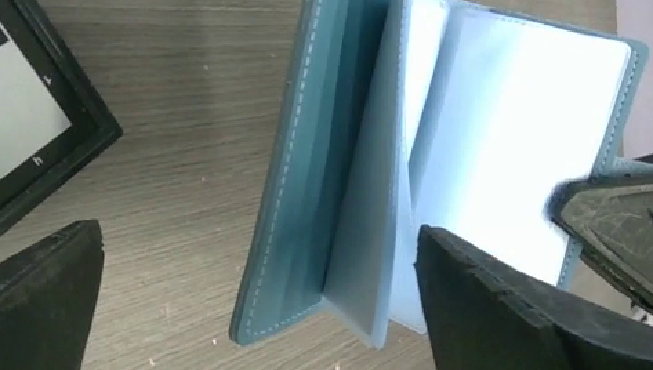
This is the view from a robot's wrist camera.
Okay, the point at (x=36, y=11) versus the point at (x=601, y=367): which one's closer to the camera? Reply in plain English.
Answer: The point at (x=601, y=367) is closer.
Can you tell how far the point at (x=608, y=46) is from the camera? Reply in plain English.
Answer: Around 19.7cm.
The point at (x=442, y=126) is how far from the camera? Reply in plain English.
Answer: It's 18.8cm away.
